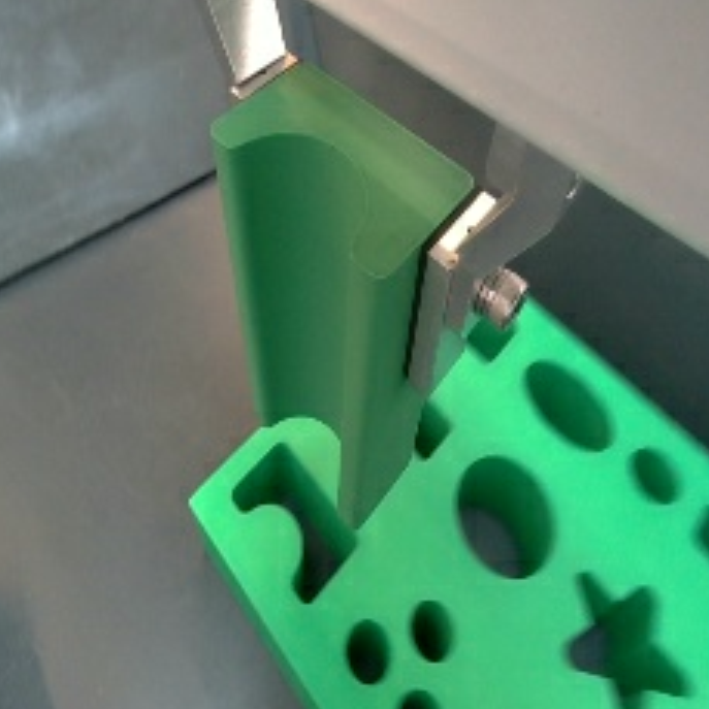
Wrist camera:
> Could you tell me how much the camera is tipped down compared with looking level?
Approx. 51 degrees
